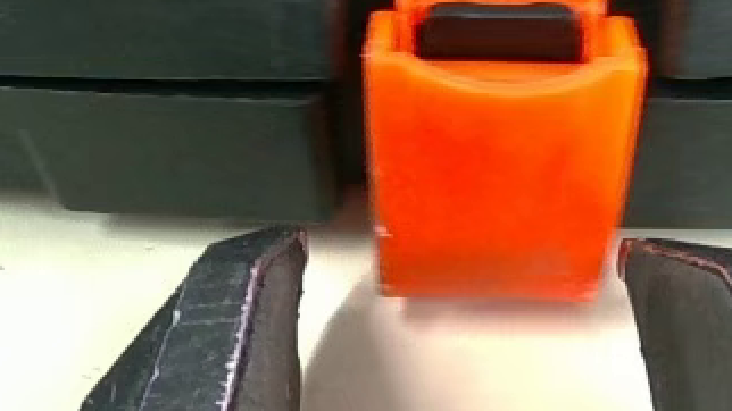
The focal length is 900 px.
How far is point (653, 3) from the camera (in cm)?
9.6
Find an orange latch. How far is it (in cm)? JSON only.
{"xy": [496, 160], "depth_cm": 9.5}
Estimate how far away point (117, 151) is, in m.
0.111
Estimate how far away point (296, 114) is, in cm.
10.3
